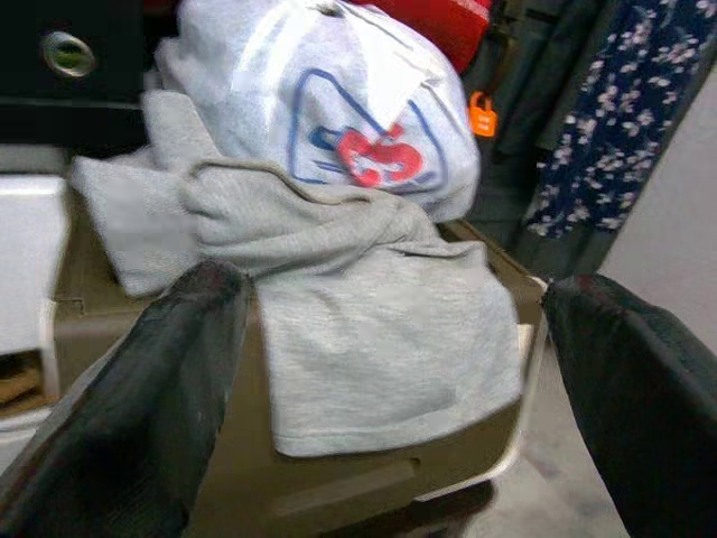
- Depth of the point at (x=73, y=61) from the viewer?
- 28.7 centimetres
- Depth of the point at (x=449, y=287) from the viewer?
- 32.9 centimetres
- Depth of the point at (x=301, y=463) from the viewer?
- 32.2 centimetres
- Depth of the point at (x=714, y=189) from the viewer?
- 109.3 centimetres
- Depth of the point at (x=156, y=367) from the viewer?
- 6.1 centimetres
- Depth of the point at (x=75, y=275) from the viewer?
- 27.7 centimetres
